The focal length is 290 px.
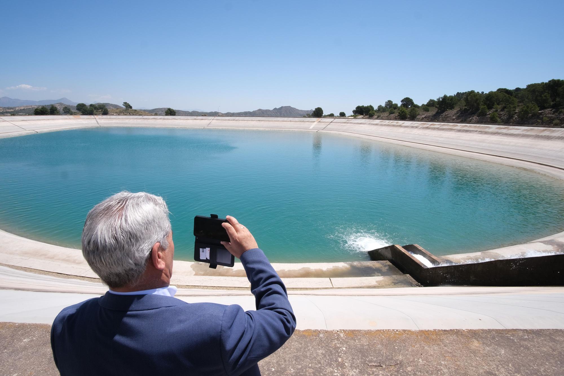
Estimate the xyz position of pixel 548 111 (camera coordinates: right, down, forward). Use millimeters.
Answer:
(30915, -8887, 33531)

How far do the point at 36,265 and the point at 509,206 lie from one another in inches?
716

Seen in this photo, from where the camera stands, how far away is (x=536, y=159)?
2395 centimetres

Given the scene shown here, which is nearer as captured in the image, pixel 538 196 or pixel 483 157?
pixel 538 196

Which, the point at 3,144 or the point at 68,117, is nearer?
the point at 3,144

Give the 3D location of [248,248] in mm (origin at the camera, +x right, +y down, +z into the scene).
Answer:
(-180, 320, 1530)

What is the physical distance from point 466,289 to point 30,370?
20.6ft

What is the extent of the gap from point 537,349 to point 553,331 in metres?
0.52

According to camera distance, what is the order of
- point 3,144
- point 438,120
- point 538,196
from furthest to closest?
point 438,120, point 3,144, point 538,196

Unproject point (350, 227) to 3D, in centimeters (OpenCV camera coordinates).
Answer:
(260, 150, 1092)

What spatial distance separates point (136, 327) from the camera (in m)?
1.05

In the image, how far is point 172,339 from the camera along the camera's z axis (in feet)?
3.48

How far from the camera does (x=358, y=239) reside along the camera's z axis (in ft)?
32.8

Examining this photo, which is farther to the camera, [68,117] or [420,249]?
[68,117]

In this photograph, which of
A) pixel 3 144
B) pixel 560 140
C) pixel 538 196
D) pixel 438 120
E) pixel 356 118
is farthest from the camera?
pixel 356 118

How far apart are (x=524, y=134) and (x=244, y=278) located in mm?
32895

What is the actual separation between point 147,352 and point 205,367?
225 millimetres

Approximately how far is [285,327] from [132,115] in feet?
230

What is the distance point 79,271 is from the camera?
648cm

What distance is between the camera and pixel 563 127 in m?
25.8

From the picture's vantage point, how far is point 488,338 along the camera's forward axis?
2957 mm

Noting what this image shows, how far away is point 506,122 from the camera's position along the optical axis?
119ft

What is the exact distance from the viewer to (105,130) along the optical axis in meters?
48.3
